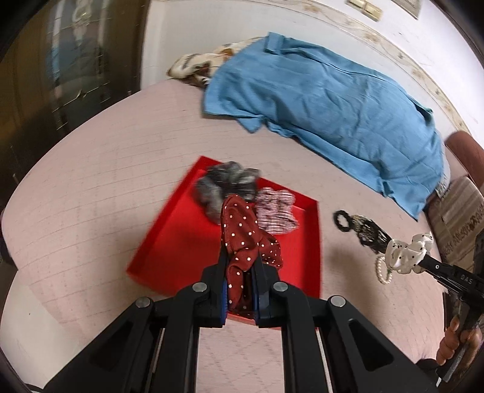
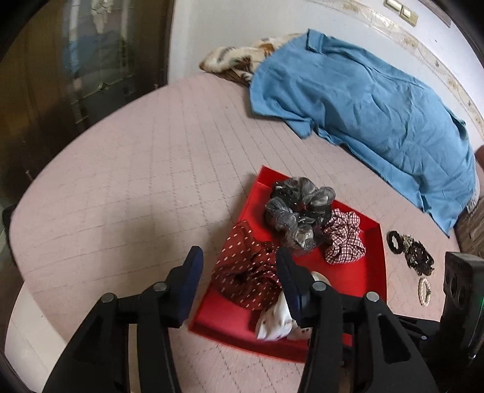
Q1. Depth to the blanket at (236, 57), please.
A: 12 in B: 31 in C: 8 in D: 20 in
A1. D

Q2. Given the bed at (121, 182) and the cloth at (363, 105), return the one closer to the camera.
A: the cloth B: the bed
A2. B

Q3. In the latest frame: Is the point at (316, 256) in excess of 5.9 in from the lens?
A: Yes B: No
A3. A

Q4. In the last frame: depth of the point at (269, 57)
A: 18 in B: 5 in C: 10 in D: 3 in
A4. A

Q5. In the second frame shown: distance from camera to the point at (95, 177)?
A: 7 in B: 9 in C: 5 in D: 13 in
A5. B

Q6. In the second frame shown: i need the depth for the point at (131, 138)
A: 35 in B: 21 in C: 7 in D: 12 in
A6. D

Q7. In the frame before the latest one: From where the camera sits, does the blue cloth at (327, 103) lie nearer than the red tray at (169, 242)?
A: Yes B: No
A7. B

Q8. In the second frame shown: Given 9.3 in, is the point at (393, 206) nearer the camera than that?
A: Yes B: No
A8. B

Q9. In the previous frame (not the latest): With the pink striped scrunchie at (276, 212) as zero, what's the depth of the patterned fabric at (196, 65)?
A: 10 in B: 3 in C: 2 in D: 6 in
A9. A

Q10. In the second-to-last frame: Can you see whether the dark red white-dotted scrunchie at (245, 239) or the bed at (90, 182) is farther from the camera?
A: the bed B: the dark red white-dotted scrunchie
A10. A

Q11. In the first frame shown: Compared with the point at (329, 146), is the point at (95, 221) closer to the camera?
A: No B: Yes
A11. B

